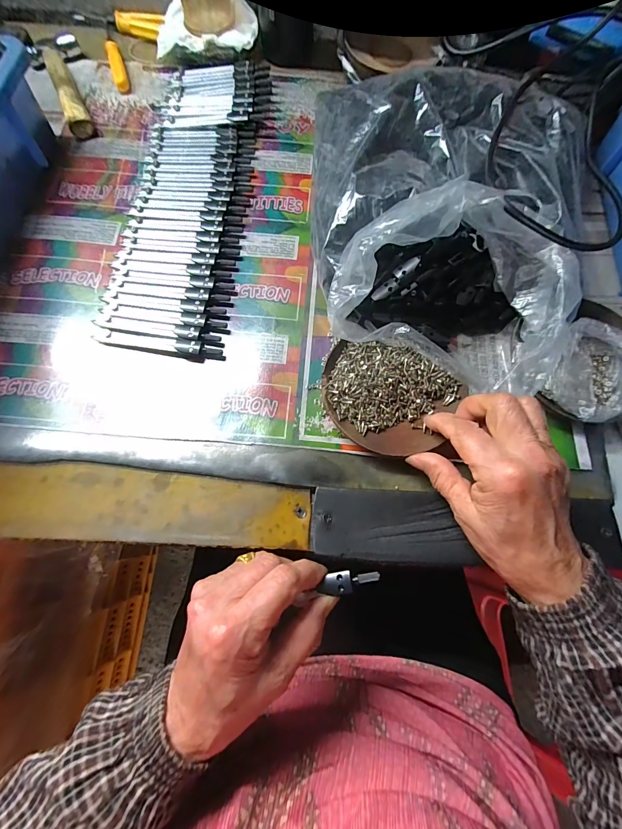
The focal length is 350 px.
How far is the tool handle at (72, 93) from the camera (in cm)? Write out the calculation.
Edge pixels: (46, 46), (87, 140)
Actual size ~ 11.4 cm
Size in the image = sqrt((87 - 46)**2 + (140 - 46)**2) = 103 px
Distance = focal length * actual size / size in the image = 350 * 11.4 / 103 = 38.7 cm
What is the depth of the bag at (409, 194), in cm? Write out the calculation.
Edge pixels: (472, 70), (472, 391)
Actual size ~ 27.8 cm
Size in the image = 391 - 70 = 321 px
Distance = focal length * actual size / size in the image = 350 * 27.8 / 321 = 30.3 cm
